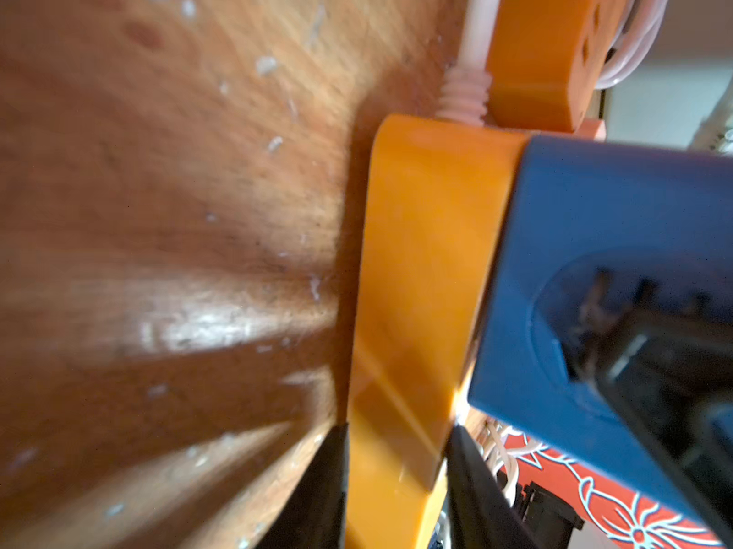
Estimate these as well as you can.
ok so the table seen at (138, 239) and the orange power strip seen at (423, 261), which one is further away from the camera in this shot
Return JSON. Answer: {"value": "orange power strip"}
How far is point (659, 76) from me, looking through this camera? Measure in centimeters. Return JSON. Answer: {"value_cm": 23.8}
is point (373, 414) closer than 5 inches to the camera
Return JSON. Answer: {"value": true}
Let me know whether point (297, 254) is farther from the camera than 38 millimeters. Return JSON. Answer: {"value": true}
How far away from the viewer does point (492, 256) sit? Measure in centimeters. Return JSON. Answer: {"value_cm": 6.3}
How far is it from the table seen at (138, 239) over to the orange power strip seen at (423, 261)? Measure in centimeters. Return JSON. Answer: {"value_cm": 5.2}
